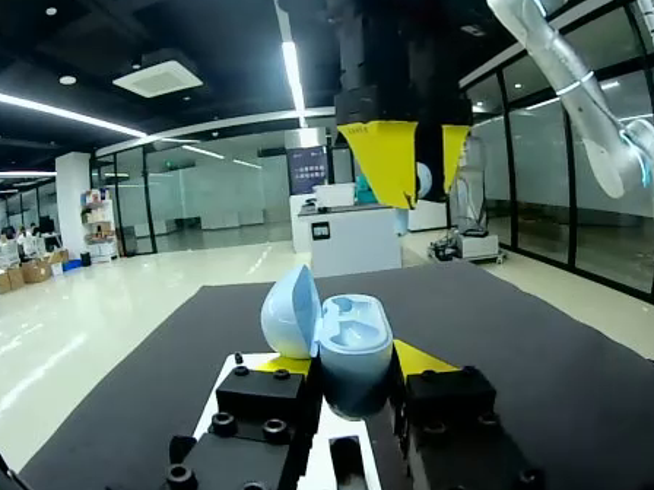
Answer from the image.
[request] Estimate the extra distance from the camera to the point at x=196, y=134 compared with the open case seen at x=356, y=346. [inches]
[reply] The point at x=196, y=134 is 188.1 inches farther back.
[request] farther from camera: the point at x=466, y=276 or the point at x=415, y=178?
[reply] The point at x=466, y=276 is more distant.
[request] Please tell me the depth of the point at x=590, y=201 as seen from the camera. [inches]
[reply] Roughly 76.3 inches.
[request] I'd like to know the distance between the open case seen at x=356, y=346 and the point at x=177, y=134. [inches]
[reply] My estimate is 226.0 inches.
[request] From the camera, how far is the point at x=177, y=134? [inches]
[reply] Approximately 187.8 inches.
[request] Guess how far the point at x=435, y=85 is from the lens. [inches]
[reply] It's about 4.7 inches away.
